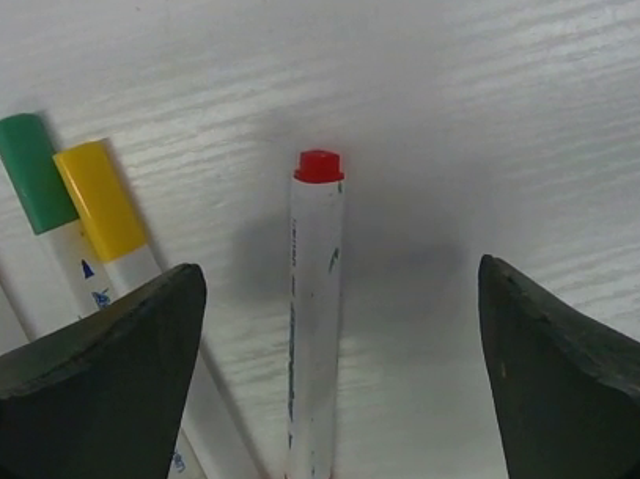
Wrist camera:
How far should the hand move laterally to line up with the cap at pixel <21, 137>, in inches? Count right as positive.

-3.2

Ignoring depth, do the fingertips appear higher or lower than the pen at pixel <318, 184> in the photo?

lower

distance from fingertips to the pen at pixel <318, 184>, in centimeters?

2.3

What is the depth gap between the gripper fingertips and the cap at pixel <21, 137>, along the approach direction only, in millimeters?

31

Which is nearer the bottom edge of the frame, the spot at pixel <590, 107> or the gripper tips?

the gripper tips

